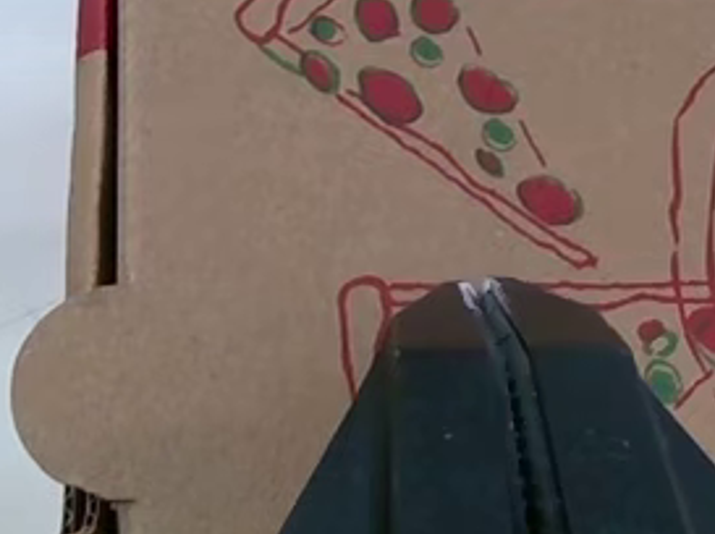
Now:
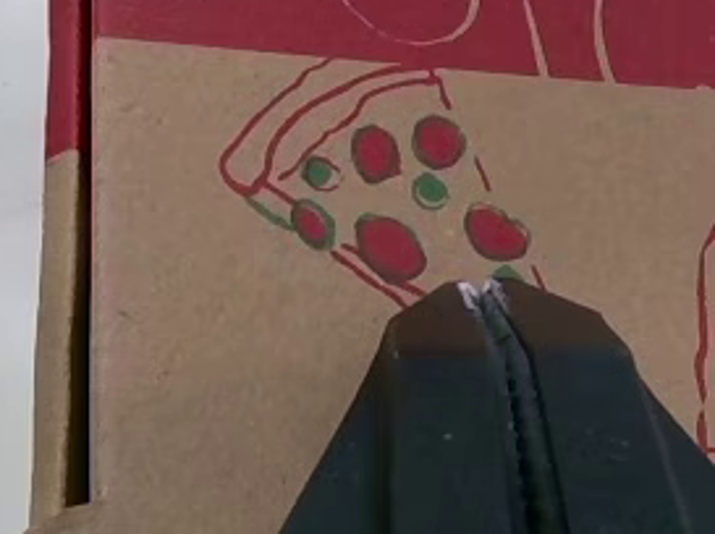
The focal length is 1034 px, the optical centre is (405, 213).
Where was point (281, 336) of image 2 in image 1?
[289, 158]
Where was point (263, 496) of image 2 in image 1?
[274, 279]
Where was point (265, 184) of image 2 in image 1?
[276, 35]
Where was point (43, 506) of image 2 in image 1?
[77, 285]
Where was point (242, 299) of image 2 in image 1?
[253, 129]
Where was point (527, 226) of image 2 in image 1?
[515, 86]
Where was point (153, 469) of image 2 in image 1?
[175, 255]
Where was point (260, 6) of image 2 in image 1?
out of view
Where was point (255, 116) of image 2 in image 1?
out of view
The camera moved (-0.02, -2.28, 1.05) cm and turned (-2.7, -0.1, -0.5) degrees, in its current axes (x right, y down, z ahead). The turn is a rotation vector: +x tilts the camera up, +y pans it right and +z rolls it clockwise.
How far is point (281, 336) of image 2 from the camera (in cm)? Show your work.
In image 1: (289, 158)
Lens distortion: small
Without the rotation = (289, 158) rotated by (2.7, 0.1, 0.5) degrees = (291, 108)
Parallax in y = 108 − 336 = -228 px
Pixels from centre = 108 − 213 = -105 px
Depth = (focal length × move down − pixels from centre × move ahead) / parallax = (1034 × (-2.28) − (-105) × 1.05) / (-228) = (-2357.52 − (-110.25)) / (-228) = -2247.27 / (-228) = 9.9 cm
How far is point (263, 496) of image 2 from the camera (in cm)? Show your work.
In image 1: (274, 279)
Lens distortion: small
Without the rotation = (274, 279) rotated by (2.7, 0.1, 0.5) degrees = (276, 229)
Parallax in y = 229 − 496 = -267 px
Pixels from centre = 229 − 213 = 16 px
Depth = (focal length × move down − pixels from centre × move ahead) / parallax = (1034 × (-2.28) − 16 × 1.05) / (-267) = (-2357.52 − 16.8) / (-267) = -2374.32 / (-267) = 8.9 cm
